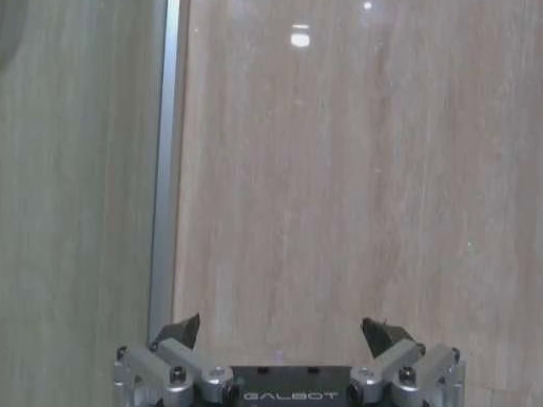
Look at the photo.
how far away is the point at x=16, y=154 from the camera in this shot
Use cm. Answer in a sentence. The point at x=16, y=154 is at a depth of 57.2cm.
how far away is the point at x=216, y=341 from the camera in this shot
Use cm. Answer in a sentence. The point at x=216, y=341 is at a depth of 55.3cm.
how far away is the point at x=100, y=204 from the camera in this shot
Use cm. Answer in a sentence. The point at x=100, y=204 is at a depth of 54.5cm.
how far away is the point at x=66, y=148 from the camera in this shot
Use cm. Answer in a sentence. The point at x=66, y=148 is at a depth of 55.8cm.
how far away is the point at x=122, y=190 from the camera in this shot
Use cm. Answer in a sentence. The point at x=122, y=190 is at a depth of 54.1cm.
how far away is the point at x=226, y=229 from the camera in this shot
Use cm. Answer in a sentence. The point at x=226, y=229 is at a depth of 55.9cm.
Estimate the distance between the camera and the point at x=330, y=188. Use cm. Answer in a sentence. The estimated depth of the point at x=330, y=188 from the camera is 54.5cm.
